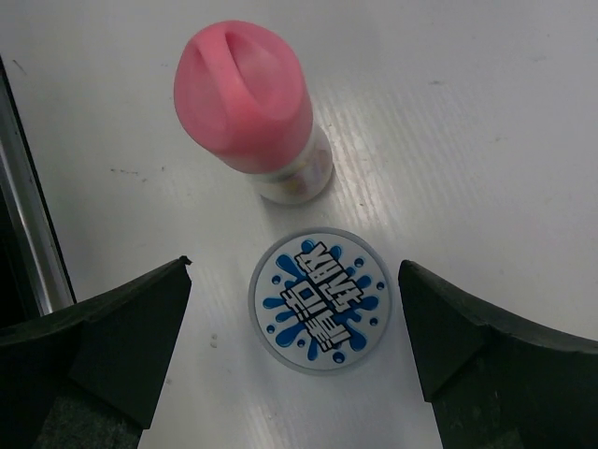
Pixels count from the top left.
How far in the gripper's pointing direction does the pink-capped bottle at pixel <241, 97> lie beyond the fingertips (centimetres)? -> 1.0 cm.
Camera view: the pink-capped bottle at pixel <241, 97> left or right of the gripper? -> Left.
